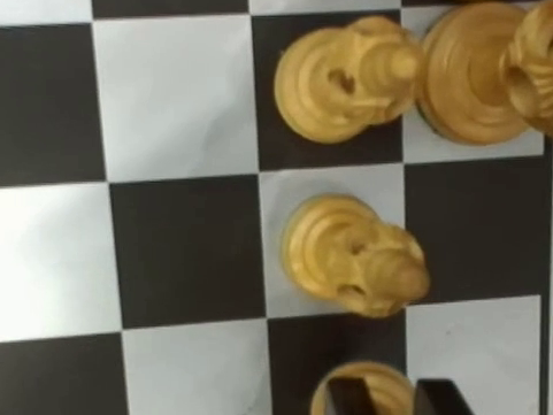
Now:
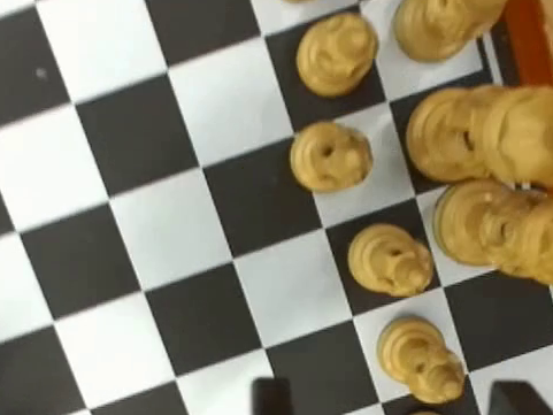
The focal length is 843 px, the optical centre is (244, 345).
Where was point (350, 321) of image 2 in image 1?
[253, 177]
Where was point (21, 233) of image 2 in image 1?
out of view
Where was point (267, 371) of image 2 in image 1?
[105, 223]
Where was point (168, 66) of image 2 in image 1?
out of view
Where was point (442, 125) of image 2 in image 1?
out of view
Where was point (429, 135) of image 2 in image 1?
out of view
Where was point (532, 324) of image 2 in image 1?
[514, 257]
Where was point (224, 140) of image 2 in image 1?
out of view
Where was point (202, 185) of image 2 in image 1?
out of view
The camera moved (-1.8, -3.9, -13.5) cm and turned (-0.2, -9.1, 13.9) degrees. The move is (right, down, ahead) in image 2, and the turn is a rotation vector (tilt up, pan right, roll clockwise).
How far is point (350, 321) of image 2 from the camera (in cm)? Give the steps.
Same point in image 1: (253, 177)
Lens distortion: small
Without the rotation = (253, 177) rotated by (0.2, 9.1, -13.9) degrees = (345, 159)
Disparity in y = 159 - 321 = -162 px
Pixels from centre = 159 - 345 = -186 px
Depth = (focal length × move down - pixels from centre × move ahead) / disparity = (843 × (-3.9) - (-186) × (-13.5)) / (-162) = (-3287.7 - 2511) / (-162) = -5798.7 / (-162) = 35.8 cm
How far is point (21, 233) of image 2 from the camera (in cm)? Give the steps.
Same point in image 1: out of view, so can't triangulate
Estimated depth ≈ 34.6 cm
